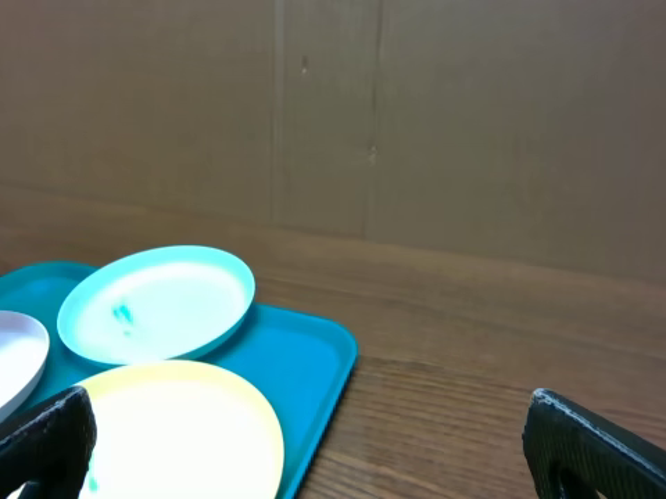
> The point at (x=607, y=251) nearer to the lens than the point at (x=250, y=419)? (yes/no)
No
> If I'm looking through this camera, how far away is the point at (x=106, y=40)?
Approximately 67.4 cm
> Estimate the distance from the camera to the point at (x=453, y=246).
Approximately 61.4 cm
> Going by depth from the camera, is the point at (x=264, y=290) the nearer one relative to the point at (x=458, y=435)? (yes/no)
No
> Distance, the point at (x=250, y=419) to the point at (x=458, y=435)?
Approximately 15.0 cm
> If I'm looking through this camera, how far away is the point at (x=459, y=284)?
Approximately 53.3 cm
